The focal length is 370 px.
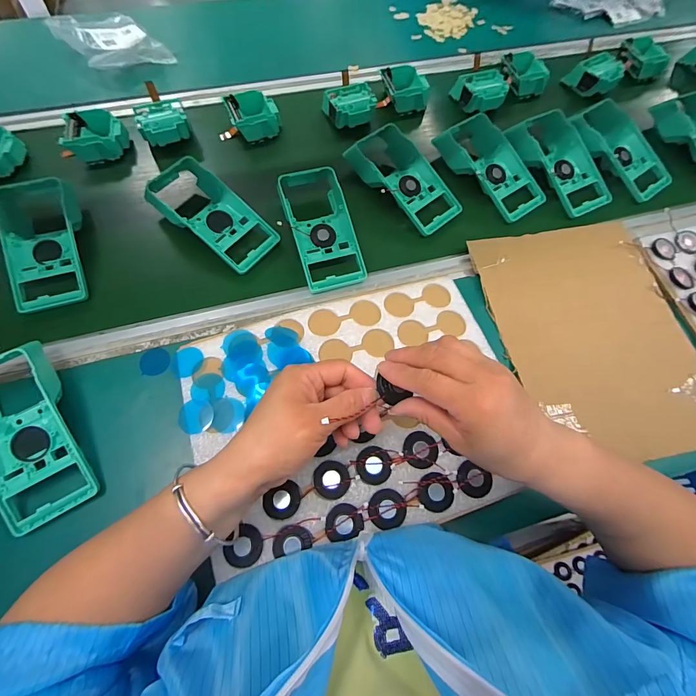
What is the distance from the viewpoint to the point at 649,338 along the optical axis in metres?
0.477

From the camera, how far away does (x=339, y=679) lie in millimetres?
206

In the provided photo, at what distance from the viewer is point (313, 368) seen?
0.263 metres

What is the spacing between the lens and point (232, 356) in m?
0.384

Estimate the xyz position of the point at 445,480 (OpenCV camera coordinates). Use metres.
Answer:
(0.091, 0.125, 0.343)

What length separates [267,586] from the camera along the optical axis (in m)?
0.246

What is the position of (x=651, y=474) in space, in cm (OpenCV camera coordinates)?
(24.5, 10.2, 29.4)

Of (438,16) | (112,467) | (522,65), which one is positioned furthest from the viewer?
(438,16)

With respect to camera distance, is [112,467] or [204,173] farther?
[204,173]

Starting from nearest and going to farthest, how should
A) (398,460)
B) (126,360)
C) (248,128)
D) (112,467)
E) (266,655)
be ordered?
(266,655) → (398,460) → (112,467) → (126,360) → (248,128)

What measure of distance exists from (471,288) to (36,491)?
1.813 feet

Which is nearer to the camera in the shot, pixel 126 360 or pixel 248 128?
pixel 126 360

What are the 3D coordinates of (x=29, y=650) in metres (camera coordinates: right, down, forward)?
(-0.189, 0.179, 0.216)

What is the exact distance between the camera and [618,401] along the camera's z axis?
1.451ft

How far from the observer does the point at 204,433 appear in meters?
0.356

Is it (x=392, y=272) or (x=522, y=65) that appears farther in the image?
(x=522, y=65)

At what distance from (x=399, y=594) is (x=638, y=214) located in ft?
2.102

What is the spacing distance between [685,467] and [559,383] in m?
0.164

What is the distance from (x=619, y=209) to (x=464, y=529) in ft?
1.821

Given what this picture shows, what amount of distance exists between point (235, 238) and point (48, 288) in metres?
0.245

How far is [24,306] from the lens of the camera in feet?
1.507

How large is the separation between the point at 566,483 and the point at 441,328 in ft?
0.654

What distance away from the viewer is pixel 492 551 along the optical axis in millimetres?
275
